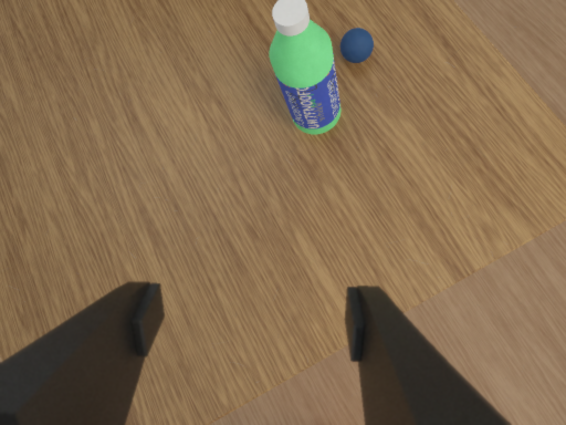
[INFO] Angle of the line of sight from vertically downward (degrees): 19
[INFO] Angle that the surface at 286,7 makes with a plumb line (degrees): 90
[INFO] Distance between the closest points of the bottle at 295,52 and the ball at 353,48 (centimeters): 4
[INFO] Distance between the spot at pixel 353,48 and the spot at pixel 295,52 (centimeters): 15
